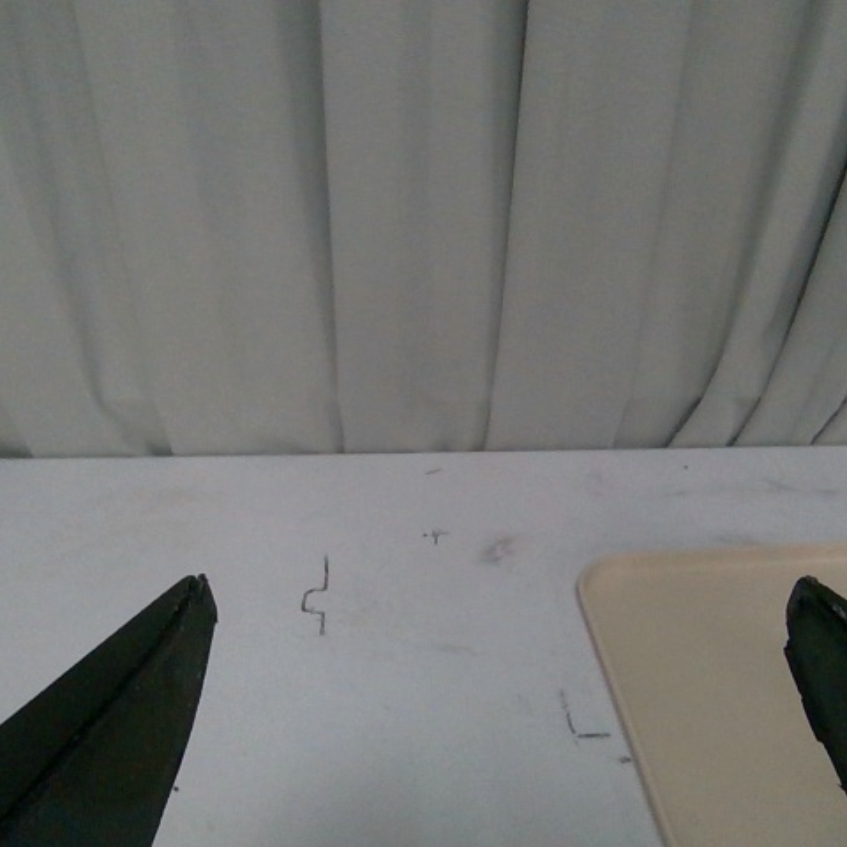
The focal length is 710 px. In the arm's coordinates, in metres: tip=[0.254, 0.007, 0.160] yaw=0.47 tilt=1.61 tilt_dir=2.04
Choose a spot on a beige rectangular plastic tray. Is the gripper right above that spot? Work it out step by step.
Beige rectangular plastic tray: pixel (687, 625)
Spot straight below the gripper: below the image
Offset right in the image: about 0.160 m
Offset up in the image: about 0.247 m
Image right, in the arm's axes = (cos(yaw), sin(yaw)) = (cos(0.47), sin(0.47)) = (0.892, 0.453)
Image up, in the arm's axes = (-sin(yaw), cos(yaw)) = (-0.453, 0.892)
Move = offset right * image right + offset up * image up = 0.160 * (0.892, 0.453) + 0.247 * (-0.453, 0.892) = (0.031, 0.293) m
New position = tip + move = (0.254, 0.007) + (0.031, 0.293) = (0.285, 0.300) m
Distance to move = sqrt(0.031^2 + 0.293^2) = 0.295 m
Lined up (within 0.02 m)? 0.295 >= 0.02, so no
